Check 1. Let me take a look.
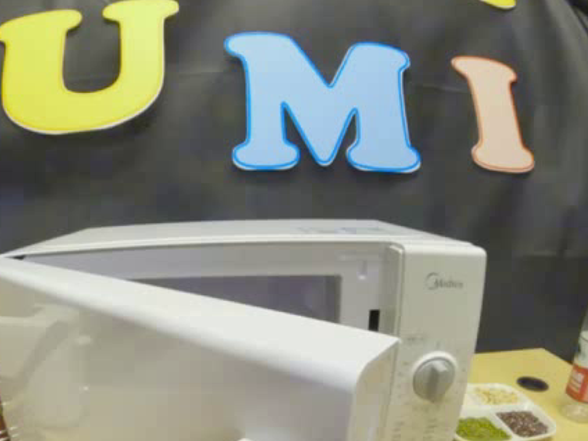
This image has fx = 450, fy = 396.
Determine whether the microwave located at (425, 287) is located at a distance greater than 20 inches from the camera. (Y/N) N.
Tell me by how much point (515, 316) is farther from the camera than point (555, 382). About 8.5 inches.
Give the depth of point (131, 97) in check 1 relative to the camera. About 29.9 inches.
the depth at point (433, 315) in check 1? About 14.2 inches.
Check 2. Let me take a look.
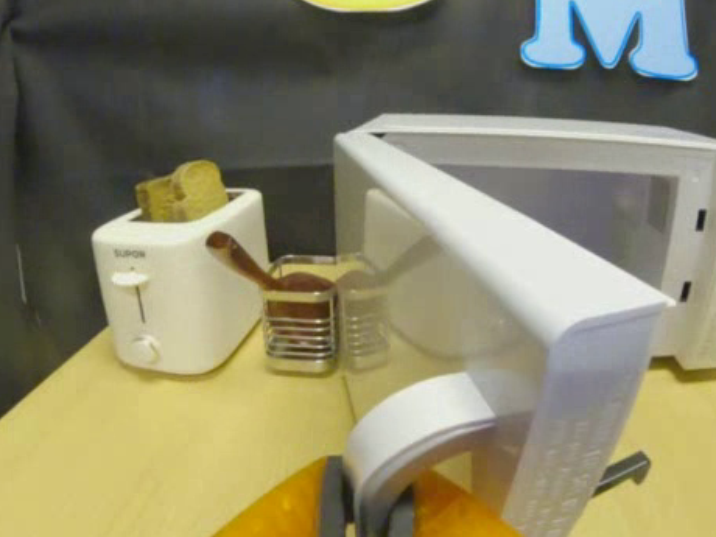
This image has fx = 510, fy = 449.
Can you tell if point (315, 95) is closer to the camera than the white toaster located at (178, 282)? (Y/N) N.
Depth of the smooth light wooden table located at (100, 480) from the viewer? About 13.5 inches.
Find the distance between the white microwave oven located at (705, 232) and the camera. About 16.0 inches.
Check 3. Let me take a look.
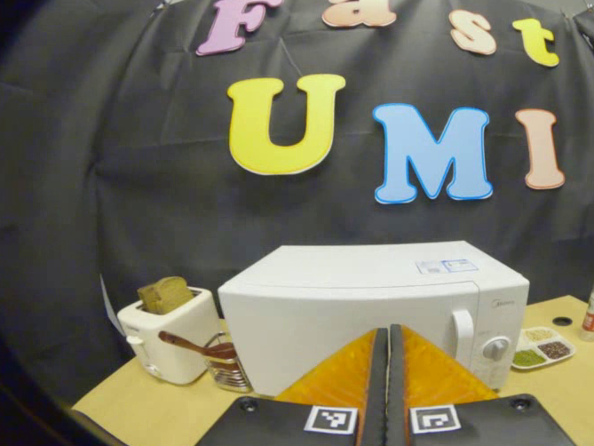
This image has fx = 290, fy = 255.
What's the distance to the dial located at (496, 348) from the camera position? About 11.7 inches.
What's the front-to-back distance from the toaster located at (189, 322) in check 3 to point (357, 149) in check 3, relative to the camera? About 9.2 inches.
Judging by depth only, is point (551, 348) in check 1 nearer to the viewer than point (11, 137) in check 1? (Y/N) N.
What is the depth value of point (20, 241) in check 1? About 27.2 inches.
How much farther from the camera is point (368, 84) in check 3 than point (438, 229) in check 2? 23.7 inches.
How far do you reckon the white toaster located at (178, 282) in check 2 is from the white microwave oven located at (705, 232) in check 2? About 20.8 inches.
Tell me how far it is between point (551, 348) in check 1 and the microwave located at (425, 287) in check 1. About 30.5 inches.
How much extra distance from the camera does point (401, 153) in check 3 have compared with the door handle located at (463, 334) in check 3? About 18.0 inches.
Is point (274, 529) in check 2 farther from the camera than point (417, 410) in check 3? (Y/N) Y.
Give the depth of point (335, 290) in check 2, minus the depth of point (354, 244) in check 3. -12.2 inches.
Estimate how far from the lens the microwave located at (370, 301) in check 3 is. About 13.4 inches.
